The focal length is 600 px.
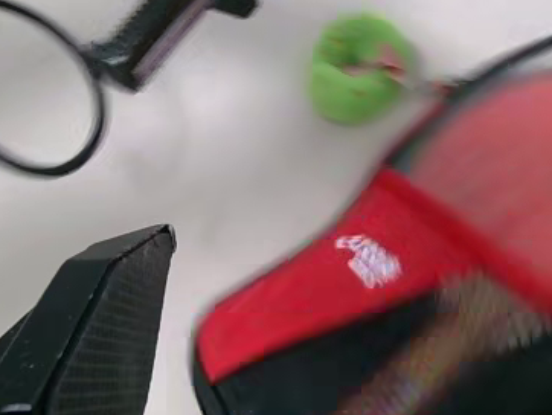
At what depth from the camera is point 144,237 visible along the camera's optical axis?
9.5 cm

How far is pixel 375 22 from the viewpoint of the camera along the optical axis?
1.094 feet

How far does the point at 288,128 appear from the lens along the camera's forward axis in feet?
1.059

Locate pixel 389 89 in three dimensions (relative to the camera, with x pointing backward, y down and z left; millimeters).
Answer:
(-317, -63, -61)

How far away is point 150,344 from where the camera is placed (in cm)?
9.4

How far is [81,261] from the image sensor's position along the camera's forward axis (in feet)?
0.267

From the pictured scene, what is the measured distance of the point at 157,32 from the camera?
16.1 centimetres

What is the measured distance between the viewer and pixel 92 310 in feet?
0.237

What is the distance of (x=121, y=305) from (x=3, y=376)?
18mm

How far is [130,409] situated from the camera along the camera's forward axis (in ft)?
0.275

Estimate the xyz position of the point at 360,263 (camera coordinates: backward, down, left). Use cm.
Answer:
(-24.1, 2.2, -3.4)

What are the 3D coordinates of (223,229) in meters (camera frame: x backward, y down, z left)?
(-0.298, 0.011, 0.026)

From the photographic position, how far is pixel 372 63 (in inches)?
12.79
